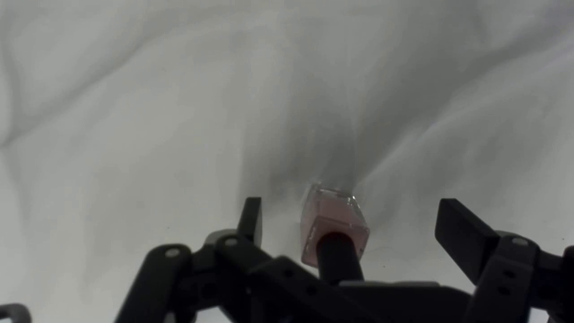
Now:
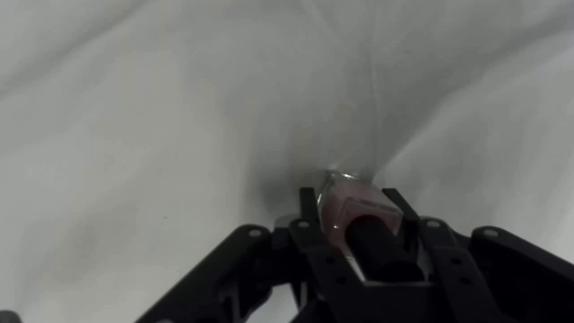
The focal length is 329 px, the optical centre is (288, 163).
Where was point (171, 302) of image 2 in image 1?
on the gripper
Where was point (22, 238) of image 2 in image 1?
[53, 244]
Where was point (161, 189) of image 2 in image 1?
[165, 203]
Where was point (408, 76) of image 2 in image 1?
[384, 96]
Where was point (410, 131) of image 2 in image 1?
[389, 147]
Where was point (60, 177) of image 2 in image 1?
[80, 193]
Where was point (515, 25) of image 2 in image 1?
[490, 44]
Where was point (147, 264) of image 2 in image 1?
hidden
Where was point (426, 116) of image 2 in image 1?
[404, 133]
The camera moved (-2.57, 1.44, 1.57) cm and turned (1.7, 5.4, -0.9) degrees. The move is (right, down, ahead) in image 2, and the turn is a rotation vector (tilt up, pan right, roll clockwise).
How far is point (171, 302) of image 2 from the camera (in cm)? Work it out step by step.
In image 1: it moves with the camera, so can't triangulate
Estimated depth ≈ 8.6 cm
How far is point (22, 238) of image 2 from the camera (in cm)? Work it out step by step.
In image 1: (53, 244)
Lens distortion: small
Corrected for the turn = (53, 244) rotated by (-1.7, -5.4, 0.9) degrees = (-1, 257)
Parallax in x = -1 - 22 = -23 px
Pixels from centre = -1 - 288 = -289 px
Depth = (focal length · move right - pixels from centre · move ahead) / parallax = (329 · (-2.57) - (-289) · 1.57) / (-23) = (-845.53 - (-453.73)) / (-23) = -391.8 / (-23) = 17.0 cm
